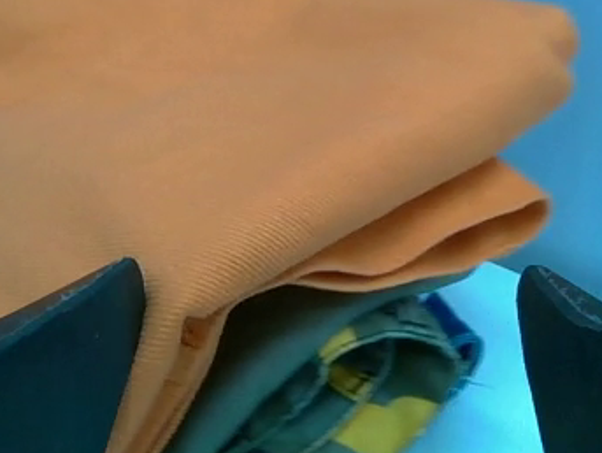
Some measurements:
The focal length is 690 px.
How far from the camera would you say the spot at <162, 318> is? (Unit: cm) Roughly is fine. 15
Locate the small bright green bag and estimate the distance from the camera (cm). No small bright green bag visible.
Roughly how far is the spot at <23, 188> from the spot at <585, 201> in the actual scene? (Unit: cm) Roughly is fine. 26
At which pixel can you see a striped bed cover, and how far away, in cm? Can't see any striped bed cover.
Point to the camouflage garment, then give the depth in cm. <341, 415>, 21 centimeters
